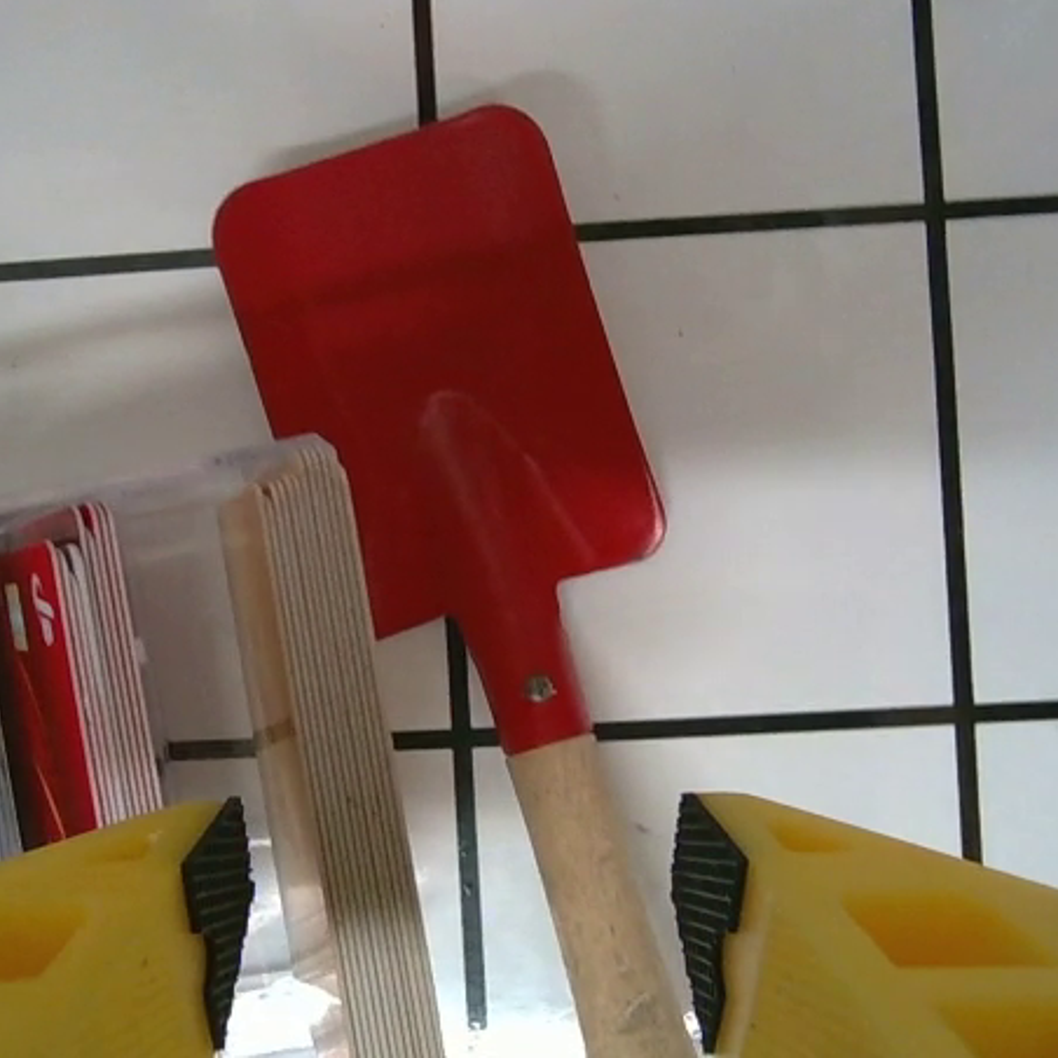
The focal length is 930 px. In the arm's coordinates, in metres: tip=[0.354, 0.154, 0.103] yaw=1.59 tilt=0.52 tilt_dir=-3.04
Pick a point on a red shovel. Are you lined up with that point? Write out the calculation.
Red shovel: at (441, 333)
Spot straight below the gripper: (477, 701)
Error right in the image ≈ -0.005 m
Error up in the image ≈ 0.072 m
Image right, in the arm's axes = (cos(yaw), sin(yaw)) = (cos(1.59), sin(1.59)) = (-0.019, 1.000)
Image up, in the arm's axes = (-sin(yaw), cos(yaw)) = (-1.000, -0.019)
Move = error right * image right + error up * image up = -0.005 * (-0.019, 1.000) + 0.072 * (-1.000, -0.019) = (-0.072, -0.006) m
New position = tip + move = (0.354, 0.154) + (-0.072, -0.006) = (0.282, 0.148) m
Length of the move = sqrt((-0.072)^2 + (-0.006)^2) = 0.072 m
Lined up (within 0.02 m)? 0.072 >= 0.02, so no
